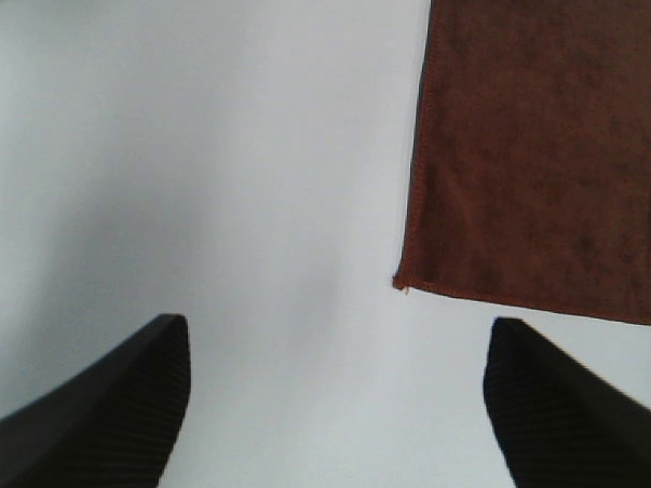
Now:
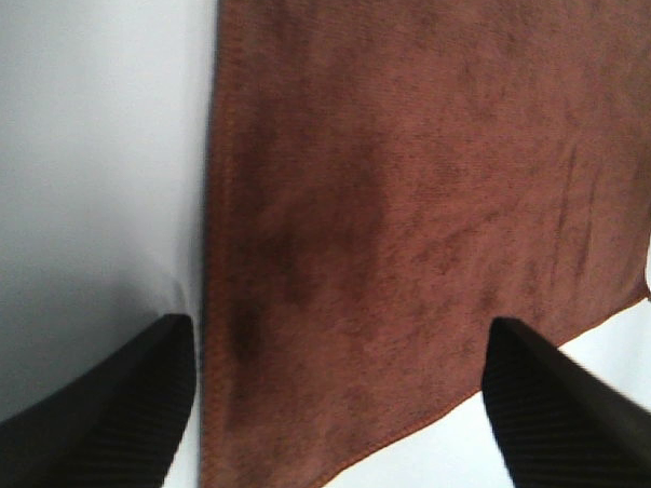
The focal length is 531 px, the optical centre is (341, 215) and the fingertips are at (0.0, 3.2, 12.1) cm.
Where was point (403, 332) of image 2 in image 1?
[520, 229]
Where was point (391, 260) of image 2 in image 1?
[512, 178]
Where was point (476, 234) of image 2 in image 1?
[573, 192]
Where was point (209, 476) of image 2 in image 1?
[410, 247]
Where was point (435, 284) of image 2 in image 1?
[542, 210]
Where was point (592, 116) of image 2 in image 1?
out of view
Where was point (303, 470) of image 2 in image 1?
[457, 270]
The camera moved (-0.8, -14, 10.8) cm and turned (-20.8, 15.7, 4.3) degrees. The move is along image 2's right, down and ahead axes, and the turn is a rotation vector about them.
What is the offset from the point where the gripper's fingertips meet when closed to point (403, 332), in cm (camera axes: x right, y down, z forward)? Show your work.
Same point in image 1: (520, 229)
Lens distortion: small
Without the rotation = (520, 229) rotated by (20.8, -15.7, -4.3) degrees = (366, 24)
Shift in y = 24 - 332 = -308 px
Pixels from centre = 24 - 215 = -191 px
Depth = (focal length × move down - pixels from centre × move ahead) / shift = (531 × (-14) - (-191) × 10.8) / (-308) = (-7434 - (-2062.8)) / (-308) = -5371.2 / (-308) = 17.4 cm
Right of the camera = (x - centre x) × depth / focal length = (403 - 341) × 17.4 / 531 = 2.0 cm
Down from the camera = (y - centre y) × depth / focal length = (332 - 215) × 17.4 / 531 = 3.8 cm
From the fingertips = (right, down, depth) - fingertips = (2.0, 3.8, 17.4) - (0.0, 3.2, 12.1) = (2.0, 0.6, 5.3) cm
If I closed now, would that point be between the fingertips? no
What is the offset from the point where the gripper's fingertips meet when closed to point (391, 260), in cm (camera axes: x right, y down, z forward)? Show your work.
Same point in image 1: (512, 178)
Lens distortion: small
Without the rotation = (512, 178) rotated by (20.8, -15.7, -4.3) degrees = (358, -32)
Shift in y = -32 - 260 = -292 px
Pixels from centre = -32 - 215 = -247 px
Depth = (focal length × move down - pixels from centre × move ahead) / shift = (531 × (-14) - (-247) × 10.8) / (-292) = (-7434 - (-2667.6)) / (-292) = -4766.4 / (-292) = 16.3 cm
Right of the camera = (x - centre x) × depth / focal length = (391 - 341) × 16.3 / 531 = 1.5 cm
Down from the camera = (y - centre y) × depth / focal length = (260 - 215) × 16.3 / 531 = 1.4 cm
From the fingertips = (right, down, depth) - fingertips = (1.5, 1.4, 16.3) - (0.0, 3.2, 12.1) = (1.5, -1.8, 4.2) cm
If I closed now, would that point be between the fingertips? no
